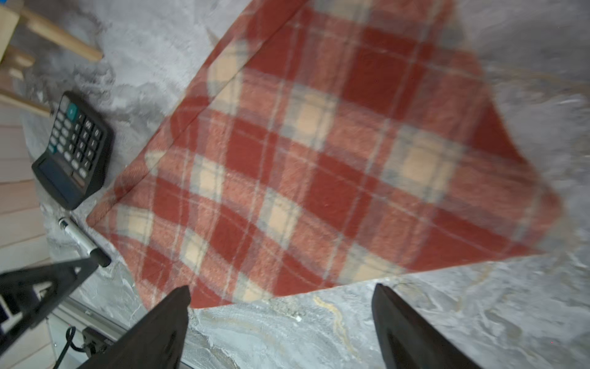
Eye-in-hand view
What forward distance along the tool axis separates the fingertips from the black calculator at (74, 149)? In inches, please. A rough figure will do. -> 9 in
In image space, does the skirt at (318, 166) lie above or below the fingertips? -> above
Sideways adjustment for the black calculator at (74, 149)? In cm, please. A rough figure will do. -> left: 32 cm
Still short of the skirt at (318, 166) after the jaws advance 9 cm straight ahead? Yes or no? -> yes
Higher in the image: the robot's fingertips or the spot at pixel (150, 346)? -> the robot's fingertips
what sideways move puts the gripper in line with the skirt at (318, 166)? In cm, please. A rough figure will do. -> right: 3 cm
